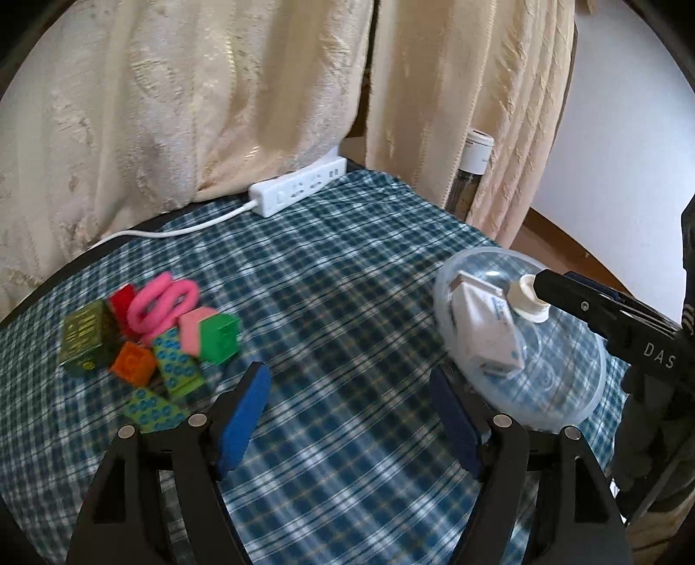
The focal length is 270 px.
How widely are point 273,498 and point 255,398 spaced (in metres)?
0.104

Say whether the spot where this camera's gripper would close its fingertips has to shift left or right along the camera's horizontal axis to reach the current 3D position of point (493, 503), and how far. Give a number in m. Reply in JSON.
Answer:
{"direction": "right", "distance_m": 0.033}

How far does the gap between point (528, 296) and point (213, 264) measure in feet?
1.195

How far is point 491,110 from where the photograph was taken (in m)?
0.587

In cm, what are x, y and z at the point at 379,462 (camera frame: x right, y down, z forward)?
(2.2, 11.8, 16.1)

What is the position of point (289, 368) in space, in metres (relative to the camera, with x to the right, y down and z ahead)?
(-0.048, 0.060, 0.205)

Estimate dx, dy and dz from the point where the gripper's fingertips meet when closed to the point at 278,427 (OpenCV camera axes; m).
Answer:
(-0.051, 0.062, 0.041)

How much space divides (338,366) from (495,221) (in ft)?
4.090

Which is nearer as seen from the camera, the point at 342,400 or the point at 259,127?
the point at 342,400

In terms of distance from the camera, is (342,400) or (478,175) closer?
(342,400)

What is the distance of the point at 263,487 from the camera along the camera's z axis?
14.0cm

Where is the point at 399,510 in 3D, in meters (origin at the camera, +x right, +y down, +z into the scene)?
(0.035, 0.147, 0.136)

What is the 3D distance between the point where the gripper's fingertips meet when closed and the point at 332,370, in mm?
83

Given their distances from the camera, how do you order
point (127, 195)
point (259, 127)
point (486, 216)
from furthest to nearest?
point (486, 216), point (259, 127), point (127, 195)

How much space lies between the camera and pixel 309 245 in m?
0.312

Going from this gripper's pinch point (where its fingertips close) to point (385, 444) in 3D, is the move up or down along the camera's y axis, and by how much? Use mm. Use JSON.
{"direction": "down", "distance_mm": 74}

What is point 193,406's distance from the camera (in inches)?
6.74

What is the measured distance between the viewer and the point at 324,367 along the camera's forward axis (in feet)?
0.686

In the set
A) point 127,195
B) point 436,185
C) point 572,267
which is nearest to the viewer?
point 127,195

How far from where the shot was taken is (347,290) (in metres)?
0.268

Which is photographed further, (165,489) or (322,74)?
(322,74)

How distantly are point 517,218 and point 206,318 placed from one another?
151.0 centimetres

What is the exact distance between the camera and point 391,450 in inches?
6.59

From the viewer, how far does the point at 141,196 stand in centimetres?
27.9

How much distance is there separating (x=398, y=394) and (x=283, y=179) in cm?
30.8

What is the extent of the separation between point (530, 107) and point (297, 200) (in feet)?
3.521

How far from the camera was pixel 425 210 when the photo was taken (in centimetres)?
40.2
